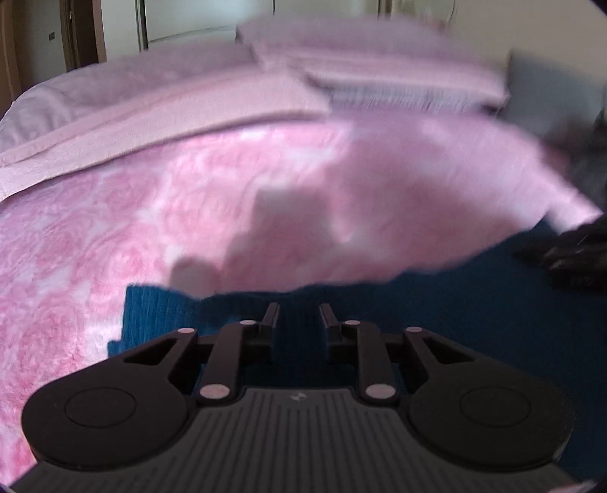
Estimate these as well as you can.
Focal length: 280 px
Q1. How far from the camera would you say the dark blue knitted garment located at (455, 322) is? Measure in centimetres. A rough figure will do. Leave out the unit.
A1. 16

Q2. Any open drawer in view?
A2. No

